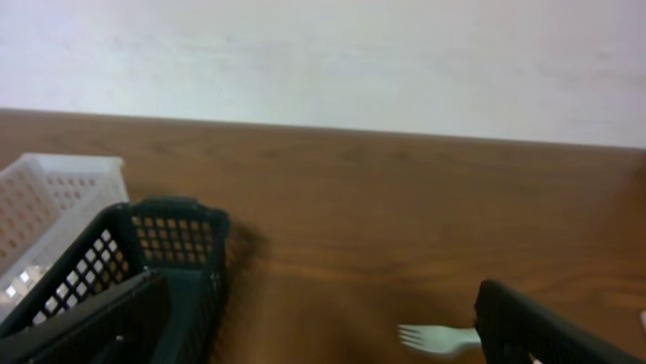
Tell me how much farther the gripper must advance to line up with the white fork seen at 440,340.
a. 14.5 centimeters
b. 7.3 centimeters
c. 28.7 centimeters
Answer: a
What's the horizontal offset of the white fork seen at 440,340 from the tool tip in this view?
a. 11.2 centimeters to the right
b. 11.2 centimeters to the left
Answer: a
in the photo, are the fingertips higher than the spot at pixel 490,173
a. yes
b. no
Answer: b
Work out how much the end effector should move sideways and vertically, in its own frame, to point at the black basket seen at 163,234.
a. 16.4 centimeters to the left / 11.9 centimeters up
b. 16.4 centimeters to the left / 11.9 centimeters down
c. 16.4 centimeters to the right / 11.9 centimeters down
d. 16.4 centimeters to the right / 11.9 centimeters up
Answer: b
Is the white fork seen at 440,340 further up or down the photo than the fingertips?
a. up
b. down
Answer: b
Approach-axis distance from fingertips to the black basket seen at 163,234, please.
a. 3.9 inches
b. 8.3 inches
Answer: b
